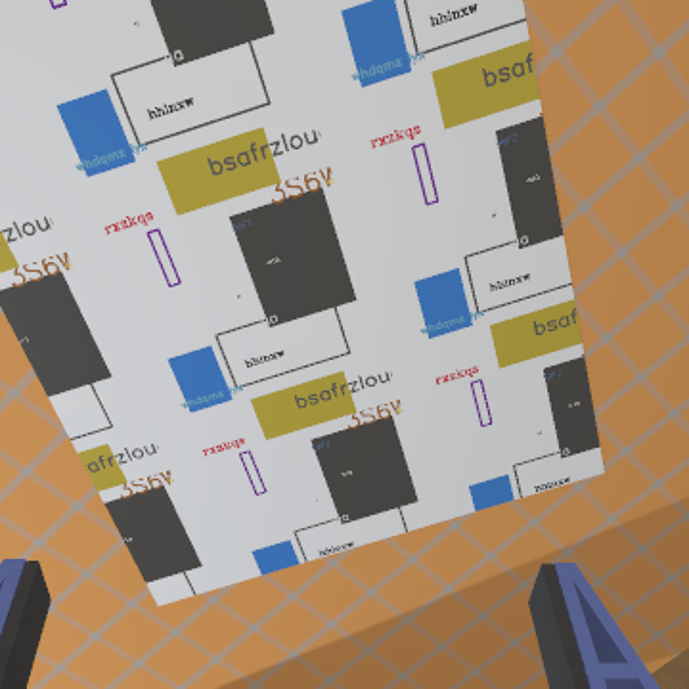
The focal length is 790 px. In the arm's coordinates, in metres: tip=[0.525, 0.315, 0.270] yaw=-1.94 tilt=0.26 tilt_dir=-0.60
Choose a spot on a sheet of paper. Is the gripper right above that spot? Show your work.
Sheet of paper: pixel (263, 257)
Spot straight below the gripper: (267, 246)
Gap right in the image: about -0.002 m
Gap up in the image: about -0.004 m
Image right, in the arm's axes = (cos(yaw), sin(yaw)) = (cos(-1.94), sin(-1.94)) = (-0.361, -0.933)
Image up, in the arm's axes = (-sin(yaw), cos(yaw)) = (0.933, -0.361)
Move = gap right * image right + gap up * image up = -0.002 * (-0.361, -0.933) + (-0.004) * (0.933, -0.361) = (-0.003, 0.003) m
Target = tip + move = (0.525, 0.315) + (-0.003, 0.003) = (0.522, 0.318) m
Length of the move = sqrt((-0.003)^2 + 0.003^2) = 0.004 m
Lined up (within 0.02 m)? 0.004 < 0.02, so yes
